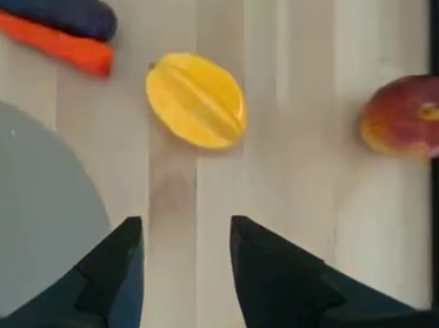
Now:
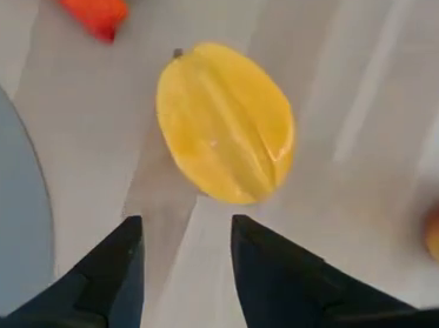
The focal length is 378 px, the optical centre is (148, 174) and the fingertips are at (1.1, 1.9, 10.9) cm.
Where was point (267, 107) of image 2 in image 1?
[220, 83]
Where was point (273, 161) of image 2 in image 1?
[236, 117]
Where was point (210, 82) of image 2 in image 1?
[178, 75]
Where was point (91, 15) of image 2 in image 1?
[92, 63]
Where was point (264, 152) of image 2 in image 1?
[227, 108]
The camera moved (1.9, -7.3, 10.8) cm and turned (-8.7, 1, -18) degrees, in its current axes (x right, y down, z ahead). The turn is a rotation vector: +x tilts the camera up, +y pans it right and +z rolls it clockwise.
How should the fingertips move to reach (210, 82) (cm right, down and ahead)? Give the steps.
Match in image 1: (178, 75)
Lens distortion: small
Corrected for the turn = (178, 75) rotated by (8.7, -1, 18) degrees = (213, 26)
Disparity in y = 26 − 82 = -56 px
Pixels from centre = 26 − 174 = -148 px
Depth = (focal length × move down − pixels from centre × move ahead) / disparity = (378 × (-7.3) − (-148) × 10.8) / (-56) = (-2759.4 − (-1598.4)) / (-56) = -1161 / (-56) = 20.7 cm
Right of the camera = (x − centre x) × depth / focal length = (210 − 148) × 20.7 / 378 = 3.4 cm
Down from the camera = (y − centre y) × depth / focal length = (82 − 174) × 20.7 / 378 = -5.0 cm
Offset = (right, down, depth) − fingertips = (3.4, -5.0, 20.7) − (1.1, 1.9, 10.9) = (2.3, -6.9, 9.8) cm
Is that point where the fingertips would close? no
